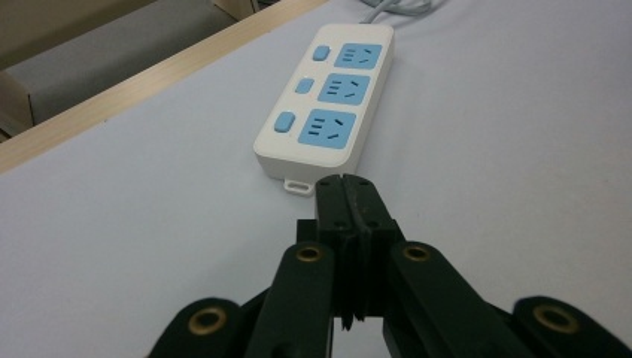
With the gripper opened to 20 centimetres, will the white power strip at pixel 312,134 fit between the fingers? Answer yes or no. yes
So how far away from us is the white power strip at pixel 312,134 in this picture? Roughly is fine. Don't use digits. twenty-three centimetres
